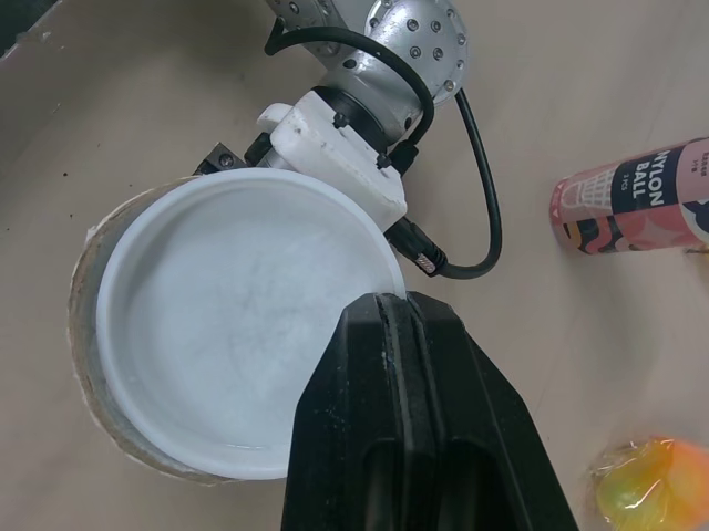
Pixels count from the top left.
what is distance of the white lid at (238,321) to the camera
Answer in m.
0.102

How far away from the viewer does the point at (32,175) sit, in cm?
19.7

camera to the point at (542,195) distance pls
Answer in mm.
328

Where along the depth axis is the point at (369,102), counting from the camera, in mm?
188

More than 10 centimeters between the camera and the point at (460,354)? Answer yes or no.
no

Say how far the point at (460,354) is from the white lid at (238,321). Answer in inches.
2.2

